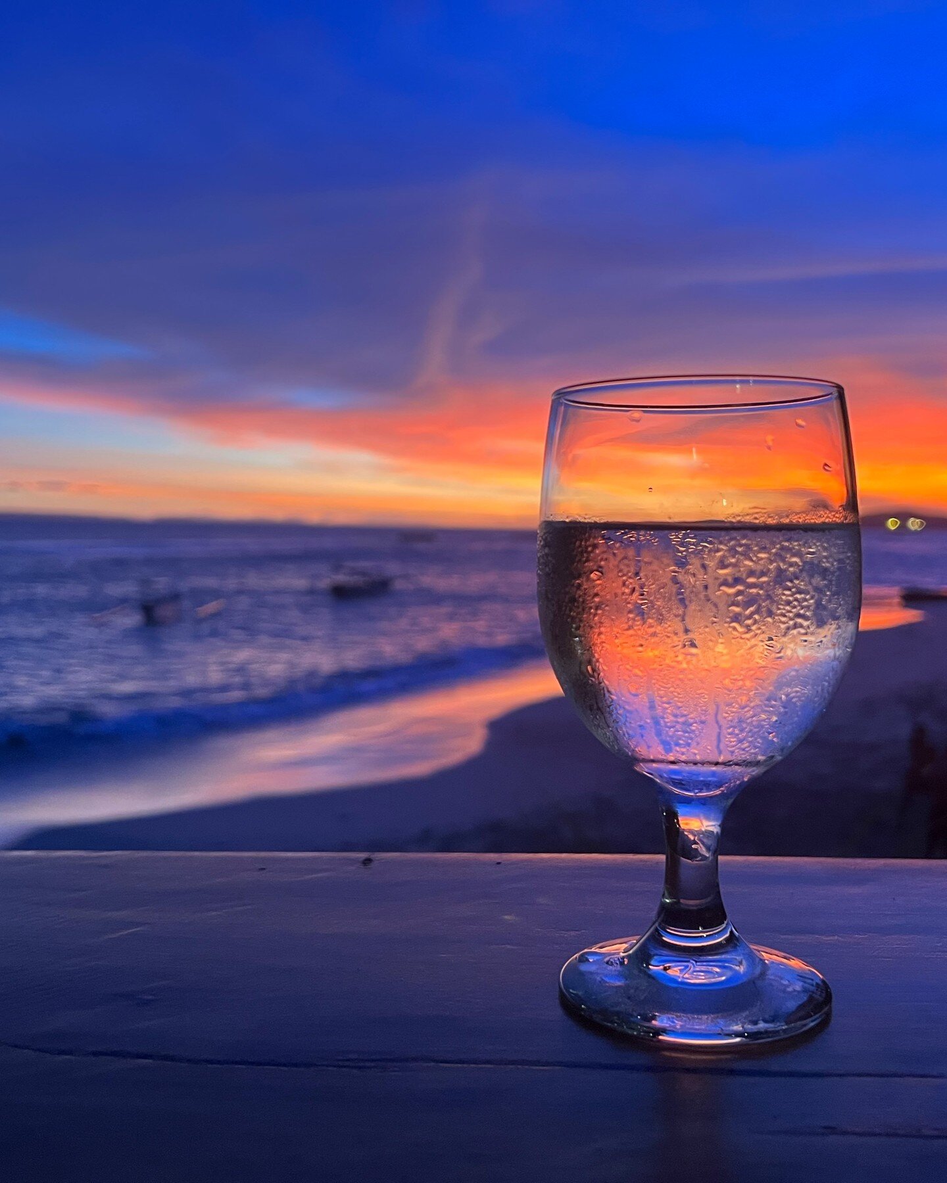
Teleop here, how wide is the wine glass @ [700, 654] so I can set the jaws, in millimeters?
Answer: 73
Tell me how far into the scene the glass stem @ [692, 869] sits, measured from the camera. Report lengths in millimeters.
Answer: 422
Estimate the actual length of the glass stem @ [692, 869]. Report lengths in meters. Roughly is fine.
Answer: 0.04
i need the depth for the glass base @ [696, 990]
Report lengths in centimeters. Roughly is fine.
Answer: 41
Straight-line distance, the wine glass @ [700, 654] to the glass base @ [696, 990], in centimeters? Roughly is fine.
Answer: 8
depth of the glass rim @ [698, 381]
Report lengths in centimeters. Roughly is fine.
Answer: 43
